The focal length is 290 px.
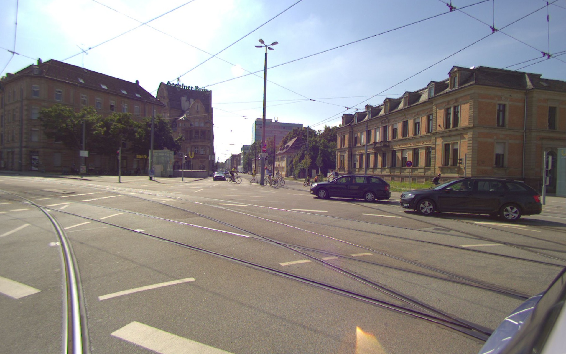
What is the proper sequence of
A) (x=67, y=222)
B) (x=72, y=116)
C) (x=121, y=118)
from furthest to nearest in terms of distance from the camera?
(x=121, y=118)
(x=72, y=116)
(x=67, y=222)

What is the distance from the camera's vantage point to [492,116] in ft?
102

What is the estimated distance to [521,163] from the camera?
3214cm

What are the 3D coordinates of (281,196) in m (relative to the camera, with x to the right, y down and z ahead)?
(0.15, 1.22, 16.17)

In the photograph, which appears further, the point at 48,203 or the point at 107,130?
the point at 107,130

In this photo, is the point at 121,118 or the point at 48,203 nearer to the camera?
the point at 48,203

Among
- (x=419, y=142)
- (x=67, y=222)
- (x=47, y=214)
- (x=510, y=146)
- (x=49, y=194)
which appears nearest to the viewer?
(x=67, y=222)

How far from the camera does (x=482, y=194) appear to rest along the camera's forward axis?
10432 mm

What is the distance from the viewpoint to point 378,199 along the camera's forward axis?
16862 millimetres

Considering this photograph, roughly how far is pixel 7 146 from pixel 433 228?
229ft

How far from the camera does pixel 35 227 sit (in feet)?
22.5

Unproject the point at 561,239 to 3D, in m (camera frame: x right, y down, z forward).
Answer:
(6.83, 1.55, 7.08)

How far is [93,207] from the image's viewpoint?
34.4 ft

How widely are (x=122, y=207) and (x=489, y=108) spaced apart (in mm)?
35582

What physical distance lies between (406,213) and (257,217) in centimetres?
579

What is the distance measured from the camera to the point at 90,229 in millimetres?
6858

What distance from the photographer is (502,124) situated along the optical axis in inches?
1237

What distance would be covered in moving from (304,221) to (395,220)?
9.92 feet

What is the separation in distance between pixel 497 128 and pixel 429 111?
8.74 m

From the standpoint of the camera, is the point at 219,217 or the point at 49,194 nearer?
the point at 219,217

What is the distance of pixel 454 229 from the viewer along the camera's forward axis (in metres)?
8.04

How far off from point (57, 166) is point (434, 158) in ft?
195

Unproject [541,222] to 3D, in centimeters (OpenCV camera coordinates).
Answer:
(870, 156, 970)
